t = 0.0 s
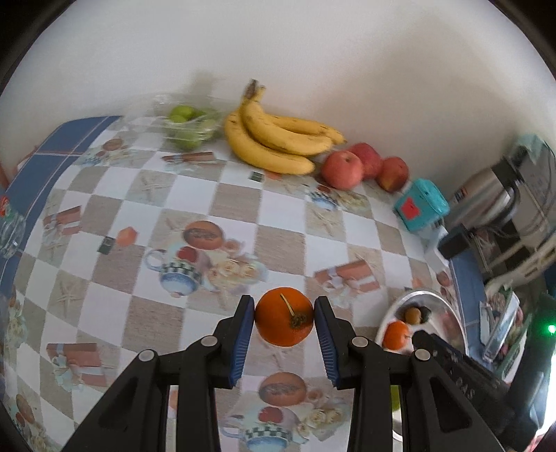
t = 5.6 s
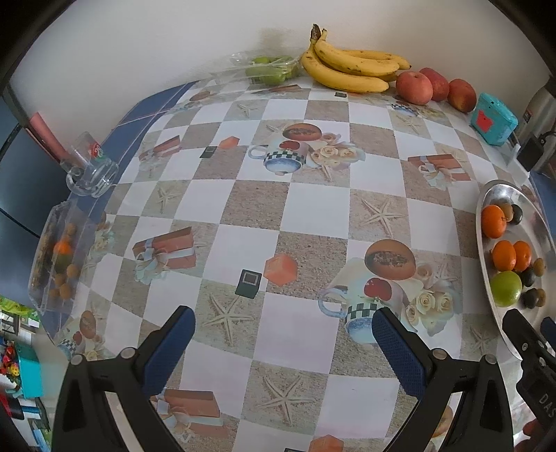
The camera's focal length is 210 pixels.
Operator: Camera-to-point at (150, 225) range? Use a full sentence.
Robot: The camera sees the point at (150, 225) at a depth of 9.4 inches.
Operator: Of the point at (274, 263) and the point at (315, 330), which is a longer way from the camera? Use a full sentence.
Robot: Of the point at (274, 263) and the point at (315, 330), the one with the larger depth is the point at (274, 263).
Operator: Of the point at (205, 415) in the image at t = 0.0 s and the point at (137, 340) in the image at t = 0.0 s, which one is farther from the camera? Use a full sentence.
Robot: Of the two, the point at (137, 340) in the image at t = 0.0 s and the point at (205, 415) in the image at t = 0.0 s, the farther is the point at (137, 340) in the image at t = 0.0 s.
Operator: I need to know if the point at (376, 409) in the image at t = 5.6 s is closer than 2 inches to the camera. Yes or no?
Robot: no
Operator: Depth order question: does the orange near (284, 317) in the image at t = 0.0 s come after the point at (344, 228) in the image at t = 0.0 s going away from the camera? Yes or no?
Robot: no
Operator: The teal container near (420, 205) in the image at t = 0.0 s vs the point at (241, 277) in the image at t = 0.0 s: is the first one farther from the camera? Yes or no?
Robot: yes
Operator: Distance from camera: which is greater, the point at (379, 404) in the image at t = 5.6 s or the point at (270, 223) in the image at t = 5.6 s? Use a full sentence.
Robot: In terms of distance to the camera, between the point at (379, 404) in the image at t = 5.6 s and the point at (270, 223) in the image at t = 5.6 s the larger belongs to the point at (270, 223) in the image at t = 5.6 s.
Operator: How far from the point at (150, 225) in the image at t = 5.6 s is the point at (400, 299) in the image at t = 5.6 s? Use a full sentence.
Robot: The direct distance between the point at (400, 299) in the image at t = 5.6 s and the point at (150, 225) in the image at t = 5.6 s works out to 11.6 inches.
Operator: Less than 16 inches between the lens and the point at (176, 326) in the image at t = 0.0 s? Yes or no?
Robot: yes
